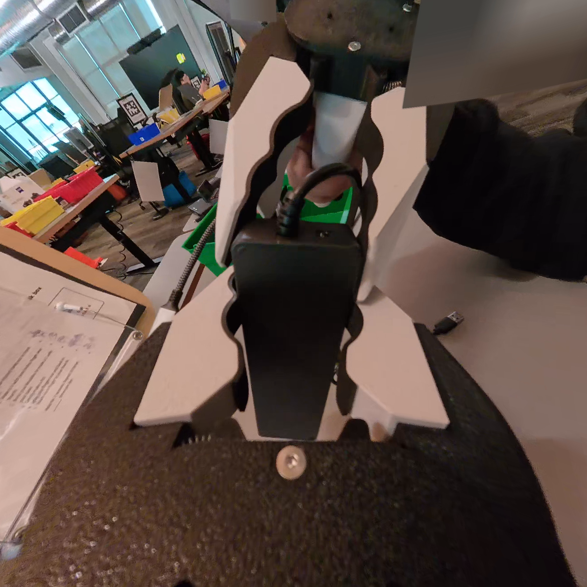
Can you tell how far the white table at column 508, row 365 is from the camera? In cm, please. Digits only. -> 24.6
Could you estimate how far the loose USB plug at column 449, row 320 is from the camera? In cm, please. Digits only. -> 28.6
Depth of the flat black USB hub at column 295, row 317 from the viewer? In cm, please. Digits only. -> 10.5
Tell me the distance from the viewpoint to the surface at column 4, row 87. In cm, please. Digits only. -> 490.9
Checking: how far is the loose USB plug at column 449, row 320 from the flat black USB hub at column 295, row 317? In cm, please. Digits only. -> 25.7
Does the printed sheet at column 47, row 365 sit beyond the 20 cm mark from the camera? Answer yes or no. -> Yes.
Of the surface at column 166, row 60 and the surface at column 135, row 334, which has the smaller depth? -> surface at column 135, row 334
